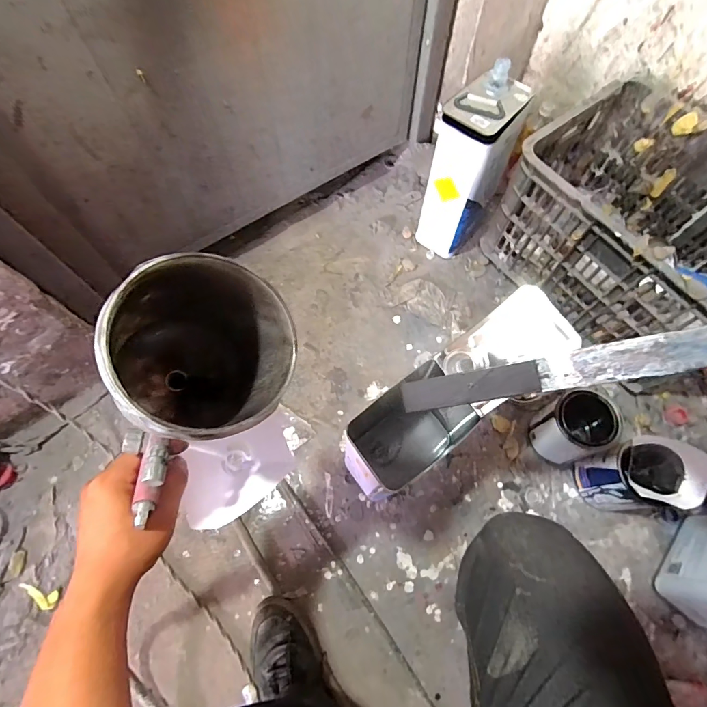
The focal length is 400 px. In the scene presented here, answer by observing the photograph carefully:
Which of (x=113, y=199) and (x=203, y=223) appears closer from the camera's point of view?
(x=113, y=199)

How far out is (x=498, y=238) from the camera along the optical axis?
0.873 metres

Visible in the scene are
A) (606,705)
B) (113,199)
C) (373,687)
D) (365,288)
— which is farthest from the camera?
(365,288)

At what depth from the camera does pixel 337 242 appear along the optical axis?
3.191ft

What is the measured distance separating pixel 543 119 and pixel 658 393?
2.122ft

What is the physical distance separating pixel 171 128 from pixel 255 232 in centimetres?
36.4

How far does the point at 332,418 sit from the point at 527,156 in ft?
1.924

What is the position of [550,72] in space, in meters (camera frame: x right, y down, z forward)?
(0.473, -0.669, 0.956)

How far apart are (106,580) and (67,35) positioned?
61.0 centimetres

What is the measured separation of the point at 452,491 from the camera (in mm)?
727

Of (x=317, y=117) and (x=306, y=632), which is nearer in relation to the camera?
(x=306, y=632)

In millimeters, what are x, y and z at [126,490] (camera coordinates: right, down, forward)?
(-180, 109, 316)

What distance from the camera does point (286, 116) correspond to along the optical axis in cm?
75.4

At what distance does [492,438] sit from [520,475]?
0.267 ft

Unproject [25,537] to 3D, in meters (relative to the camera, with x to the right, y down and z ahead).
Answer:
(-0.572, 0.322, 0.695)

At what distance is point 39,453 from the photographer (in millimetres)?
750

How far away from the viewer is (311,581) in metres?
0.667

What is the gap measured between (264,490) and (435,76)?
3.077 ft

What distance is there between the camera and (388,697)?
607 millimetres

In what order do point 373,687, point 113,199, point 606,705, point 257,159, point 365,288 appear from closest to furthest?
point 606,705
point 373,687
point 113,199
point 257,159
point 365,288

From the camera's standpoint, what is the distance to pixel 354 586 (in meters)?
0.664

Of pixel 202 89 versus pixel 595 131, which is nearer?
pixel 202 89

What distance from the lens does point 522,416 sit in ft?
2.577
